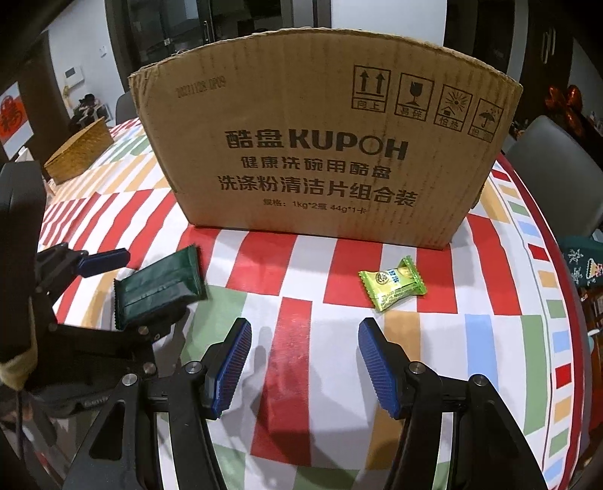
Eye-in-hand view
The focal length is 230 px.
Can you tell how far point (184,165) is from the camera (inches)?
5.4

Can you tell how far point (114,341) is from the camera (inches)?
3.5

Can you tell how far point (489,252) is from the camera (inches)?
6.8

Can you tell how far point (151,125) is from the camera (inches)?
4.3

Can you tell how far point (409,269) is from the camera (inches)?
6.1

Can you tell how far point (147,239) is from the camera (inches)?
7.9

